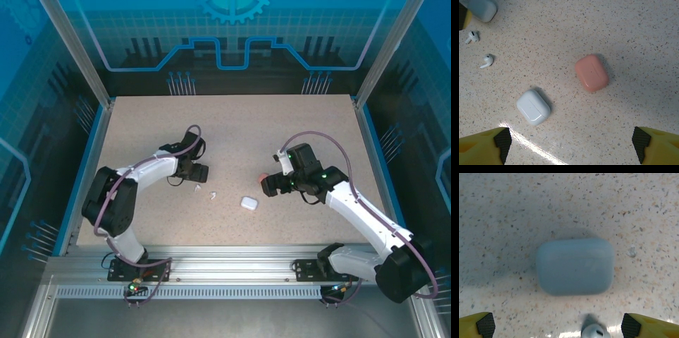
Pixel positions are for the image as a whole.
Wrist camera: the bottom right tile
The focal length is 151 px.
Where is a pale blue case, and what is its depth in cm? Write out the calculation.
Position in the image: (575, 266)
Opposite edges: (536, 269), (613, 264)
Size in pixels = √((613 − 536)² + (269 − 264)²) = 77 px
Physical size ≈ 5.9 cm
Depth = focal length × physical size ÷ size in pixels = 151 × 5.9 ÷ 77 = 11.6 cm
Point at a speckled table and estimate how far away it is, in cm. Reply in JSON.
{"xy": [478, 219], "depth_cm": 12.9}
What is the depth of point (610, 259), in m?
0.112
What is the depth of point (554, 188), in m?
0.122
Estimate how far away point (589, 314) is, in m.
0.133
